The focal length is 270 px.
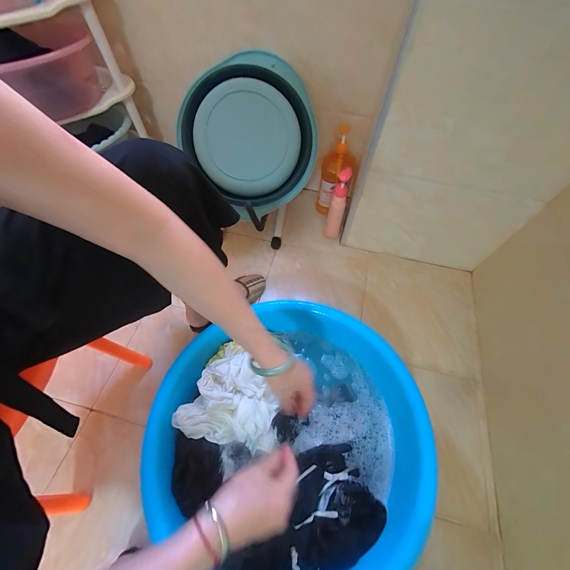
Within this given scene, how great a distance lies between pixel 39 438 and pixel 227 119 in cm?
87.7

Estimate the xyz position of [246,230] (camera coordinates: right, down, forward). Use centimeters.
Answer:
(-12.9, -18.3, 89.5)

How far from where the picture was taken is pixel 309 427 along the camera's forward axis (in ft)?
1.805

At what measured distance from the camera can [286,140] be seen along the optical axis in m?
0.716

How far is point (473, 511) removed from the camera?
544 mm

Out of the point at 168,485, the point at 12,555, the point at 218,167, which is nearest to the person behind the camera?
the point at 12,555

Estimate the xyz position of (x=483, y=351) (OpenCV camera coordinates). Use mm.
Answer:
(573, 191, 772)

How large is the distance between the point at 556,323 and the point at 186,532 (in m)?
0.898

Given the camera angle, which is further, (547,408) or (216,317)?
(547,408)

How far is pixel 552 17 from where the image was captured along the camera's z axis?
1.270ft

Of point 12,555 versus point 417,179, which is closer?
point 12,555

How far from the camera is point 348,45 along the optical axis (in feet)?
1.991

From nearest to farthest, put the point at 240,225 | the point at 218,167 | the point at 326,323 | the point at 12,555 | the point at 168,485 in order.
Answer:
the point at 12,555 → the point at 168,485 → the point at 326,323 → the point at 218,167 → the point at 240,225

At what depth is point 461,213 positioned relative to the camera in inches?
27.13

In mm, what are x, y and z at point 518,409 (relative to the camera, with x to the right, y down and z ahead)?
(587, 314, 673)

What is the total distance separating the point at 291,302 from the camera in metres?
0.597

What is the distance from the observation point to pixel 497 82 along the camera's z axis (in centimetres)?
54.3

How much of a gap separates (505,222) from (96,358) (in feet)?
3.574

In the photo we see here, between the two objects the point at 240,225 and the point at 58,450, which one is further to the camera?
the point at 240,225

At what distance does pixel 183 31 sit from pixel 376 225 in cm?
75.2

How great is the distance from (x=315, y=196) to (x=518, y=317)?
0.716m

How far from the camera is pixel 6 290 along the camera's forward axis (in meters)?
0.327

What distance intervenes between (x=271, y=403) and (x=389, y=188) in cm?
58.1
